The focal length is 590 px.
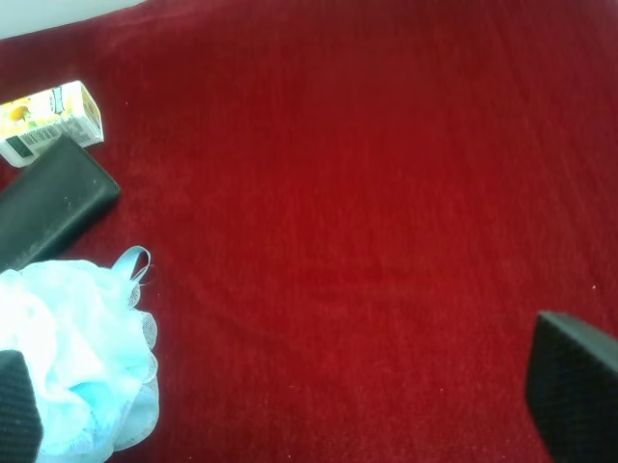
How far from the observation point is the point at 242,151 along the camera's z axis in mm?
484

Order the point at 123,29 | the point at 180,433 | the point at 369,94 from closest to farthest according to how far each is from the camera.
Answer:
1. the point at 180,433
2. the point at 369,94
3. the point at 123,29

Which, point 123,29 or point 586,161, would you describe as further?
point 123,29

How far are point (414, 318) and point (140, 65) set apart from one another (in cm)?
35.8

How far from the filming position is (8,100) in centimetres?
55.5

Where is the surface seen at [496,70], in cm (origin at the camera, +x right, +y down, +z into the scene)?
(15.0, -14.3, 49.4)

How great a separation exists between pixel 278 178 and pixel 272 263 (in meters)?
0.077

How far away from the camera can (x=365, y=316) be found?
1.285 ft

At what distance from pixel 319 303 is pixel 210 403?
0.095 m

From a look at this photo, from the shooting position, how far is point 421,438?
0.346 m

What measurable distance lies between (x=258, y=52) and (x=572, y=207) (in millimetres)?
305

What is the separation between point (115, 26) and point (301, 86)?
0.217 m

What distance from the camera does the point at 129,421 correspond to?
0.329 metres

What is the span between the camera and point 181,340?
15.76 inches

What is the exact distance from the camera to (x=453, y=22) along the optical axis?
53.3 centimetres

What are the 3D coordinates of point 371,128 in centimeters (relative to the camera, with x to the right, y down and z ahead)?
(4.5, -9.3, 47.9)

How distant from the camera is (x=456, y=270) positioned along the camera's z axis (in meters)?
0.401

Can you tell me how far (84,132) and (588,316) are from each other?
408 mm

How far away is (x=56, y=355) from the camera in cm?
29.8

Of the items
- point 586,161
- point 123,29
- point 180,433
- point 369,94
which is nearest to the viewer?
point 180,433

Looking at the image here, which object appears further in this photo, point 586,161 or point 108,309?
point 586,161

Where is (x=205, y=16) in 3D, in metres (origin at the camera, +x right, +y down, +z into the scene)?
(-0.107, -0.222, 0.584)

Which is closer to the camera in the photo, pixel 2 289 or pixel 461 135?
pixel 2 289
